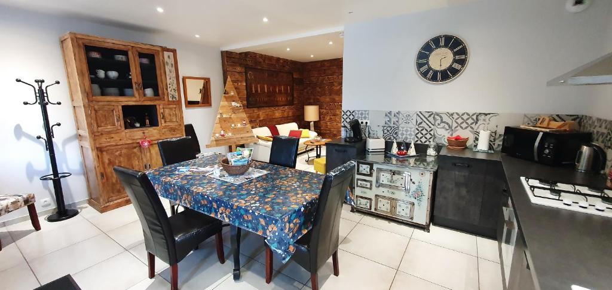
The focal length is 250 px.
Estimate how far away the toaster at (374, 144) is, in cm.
310.4
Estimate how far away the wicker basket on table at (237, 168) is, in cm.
209.6
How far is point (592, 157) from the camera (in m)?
1.869
